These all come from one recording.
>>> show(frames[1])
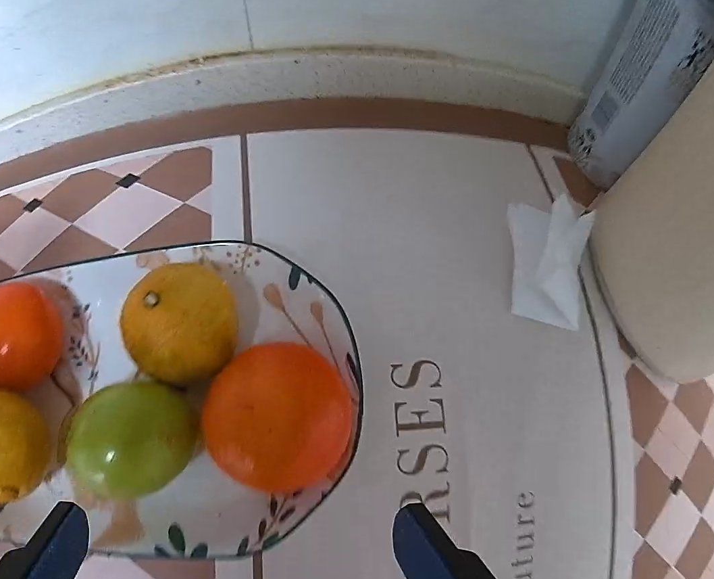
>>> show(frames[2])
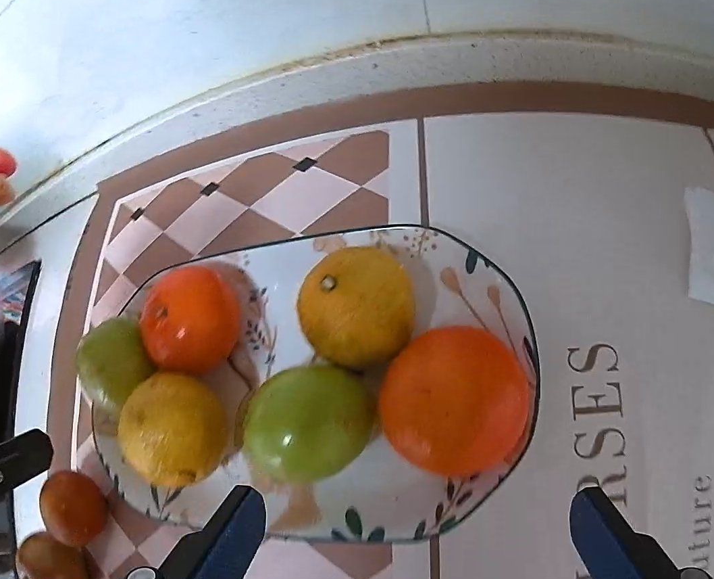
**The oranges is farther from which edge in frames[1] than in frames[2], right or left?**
Right.

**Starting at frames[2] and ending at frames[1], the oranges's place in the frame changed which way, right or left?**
Left.

